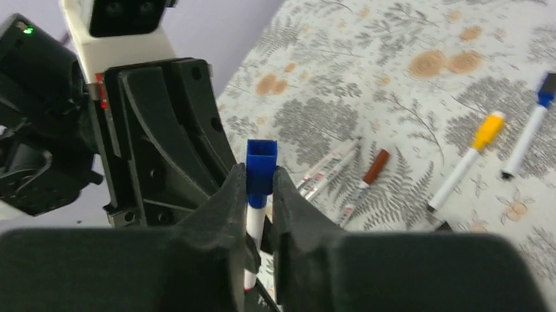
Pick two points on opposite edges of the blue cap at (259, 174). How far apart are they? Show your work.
Physical size ≈ 3.2 cm
Endpoints: (258, 208), (262, 140)
Size in the image = √((262 - 258)² + (208 - 140)²) = 68 px
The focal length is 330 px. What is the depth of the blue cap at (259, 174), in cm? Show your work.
Depth = focal length × physical size / size in the image = 330 × 3.2 / 68 = 15.5 cm
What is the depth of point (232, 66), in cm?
72.6
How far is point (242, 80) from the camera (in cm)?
65.2
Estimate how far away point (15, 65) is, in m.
0.210
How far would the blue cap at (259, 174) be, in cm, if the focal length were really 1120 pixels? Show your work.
Depth = focal length × physical size / size in the image = 1120 × 3.2 / 68 = 52.7 cm
